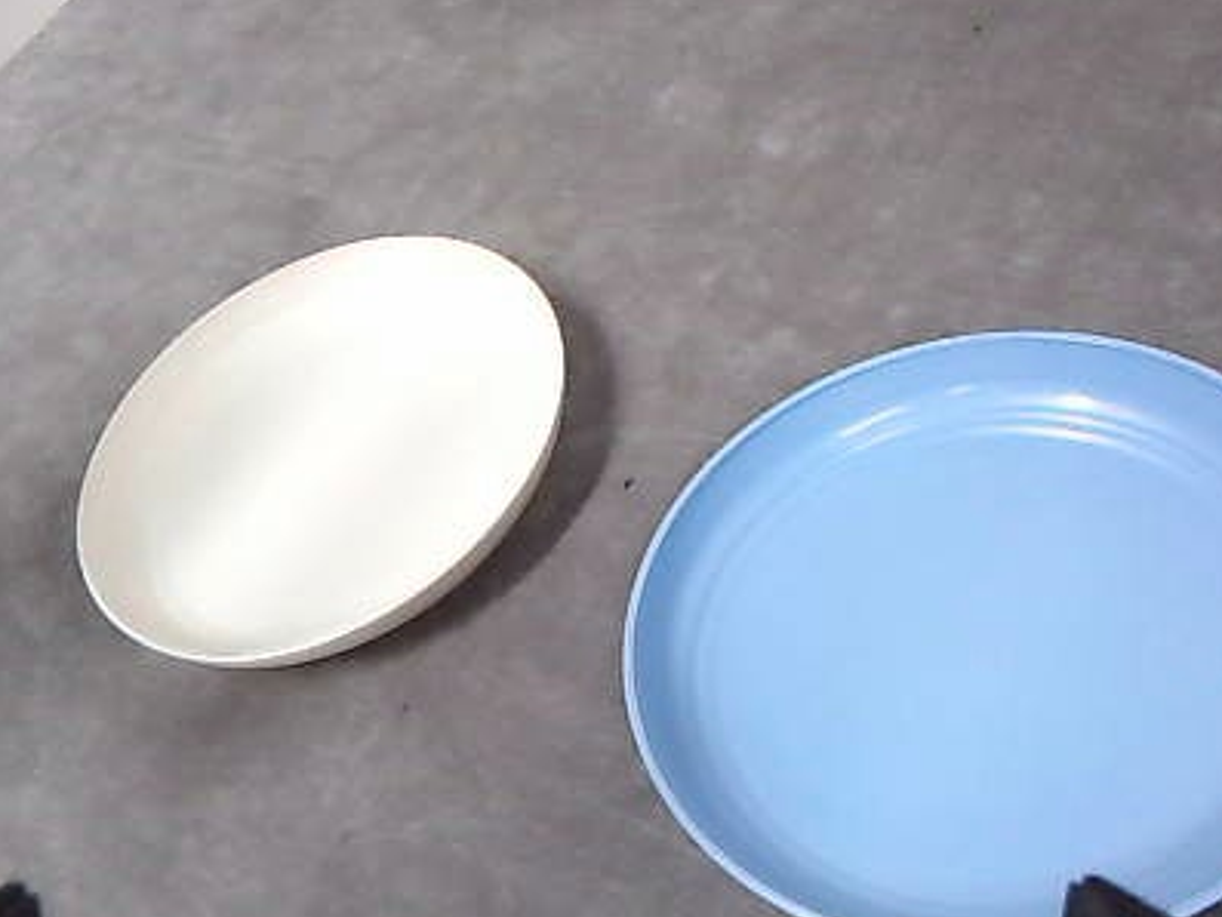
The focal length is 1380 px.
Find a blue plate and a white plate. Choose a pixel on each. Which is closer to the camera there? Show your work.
Blue plate: pixel (1014, 613), depth: about 39.9 cm
White plate: pixel (318, 460), depth: about 53.8 cm
Depths: 39.9 < 53.8
Closer to the camera: blue plate
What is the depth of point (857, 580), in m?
0.421
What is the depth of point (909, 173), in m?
0.513
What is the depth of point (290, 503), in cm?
53.1
